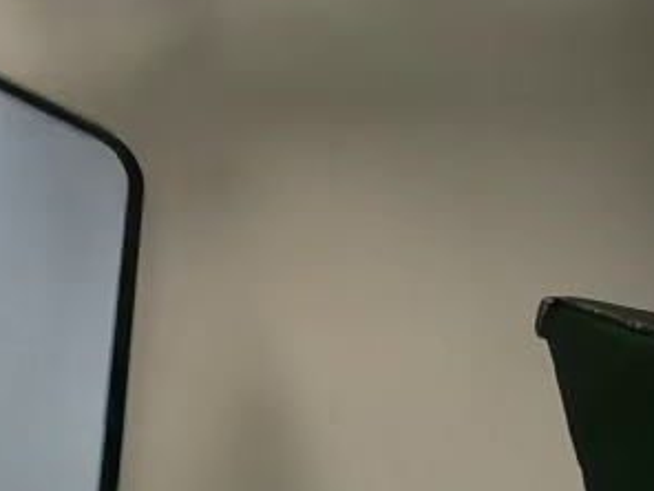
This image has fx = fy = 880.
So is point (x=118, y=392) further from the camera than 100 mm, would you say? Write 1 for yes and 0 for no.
1
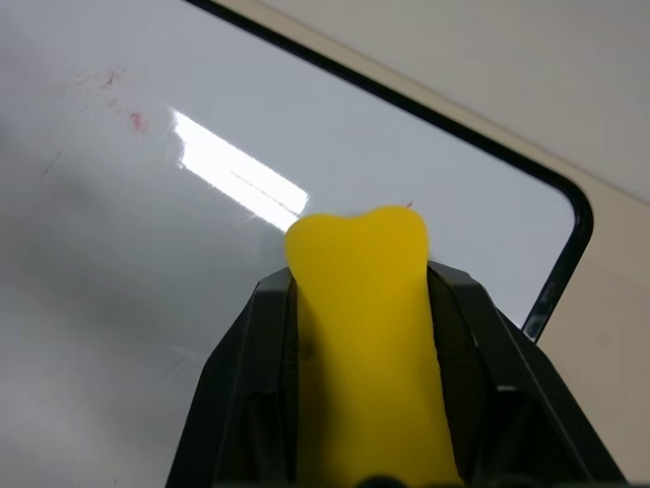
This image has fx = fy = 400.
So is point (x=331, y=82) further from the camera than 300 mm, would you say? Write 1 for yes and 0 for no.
0
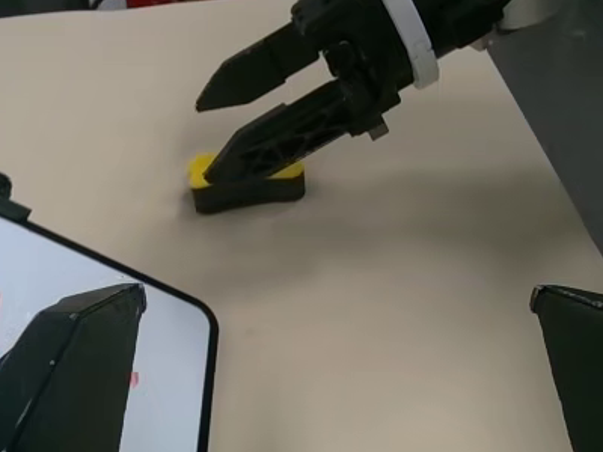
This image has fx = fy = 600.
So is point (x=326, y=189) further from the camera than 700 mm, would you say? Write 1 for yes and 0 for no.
0
